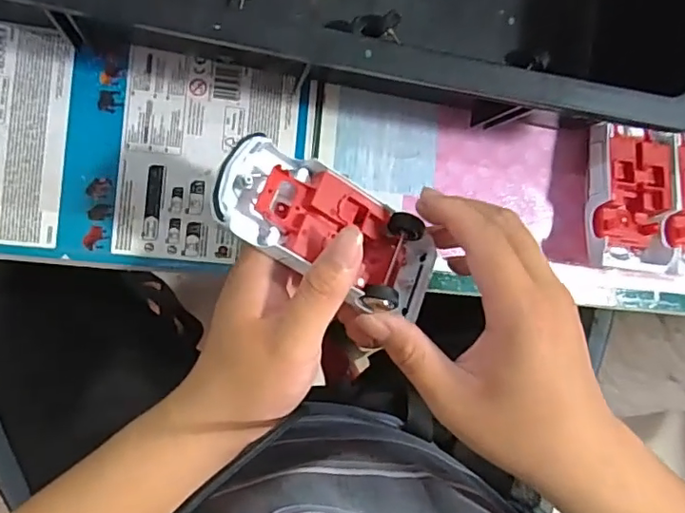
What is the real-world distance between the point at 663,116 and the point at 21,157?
37.0 centimetres

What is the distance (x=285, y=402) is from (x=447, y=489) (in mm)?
127

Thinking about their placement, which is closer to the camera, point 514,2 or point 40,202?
point 40,202

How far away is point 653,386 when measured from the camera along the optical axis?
1.031 metres

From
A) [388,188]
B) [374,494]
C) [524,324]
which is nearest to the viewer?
[524,324]

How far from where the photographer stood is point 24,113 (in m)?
0.327

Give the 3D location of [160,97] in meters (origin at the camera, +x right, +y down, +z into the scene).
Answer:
(-0.116, -0.101, 0.346)

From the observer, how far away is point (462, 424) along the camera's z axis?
271 millimetres

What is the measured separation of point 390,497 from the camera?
31.8 cm

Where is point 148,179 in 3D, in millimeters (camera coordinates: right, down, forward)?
(-122, -49, 342)

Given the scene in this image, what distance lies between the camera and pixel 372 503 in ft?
1.023

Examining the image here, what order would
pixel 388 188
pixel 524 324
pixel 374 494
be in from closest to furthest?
pixel 524 324
pixel 374 494
pixel 388 188

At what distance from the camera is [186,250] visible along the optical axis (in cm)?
34.8

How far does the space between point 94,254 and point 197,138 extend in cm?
9.7

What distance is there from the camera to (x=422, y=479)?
13.25 inches

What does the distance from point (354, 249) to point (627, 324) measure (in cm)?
88.2

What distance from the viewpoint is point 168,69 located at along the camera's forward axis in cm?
34.7

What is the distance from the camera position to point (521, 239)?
0.909 ft

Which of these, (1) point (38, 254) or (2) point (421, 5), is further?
(2) point (421, 5)

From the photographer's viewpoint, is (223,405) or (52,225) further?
(52,225)

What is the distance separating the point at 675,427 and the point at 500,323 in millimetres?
1285

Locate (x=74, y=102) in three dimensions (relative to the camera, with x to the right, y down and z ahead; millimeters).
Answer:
(-165, -95, 335)

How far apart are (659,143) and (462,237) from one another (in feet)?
0.685
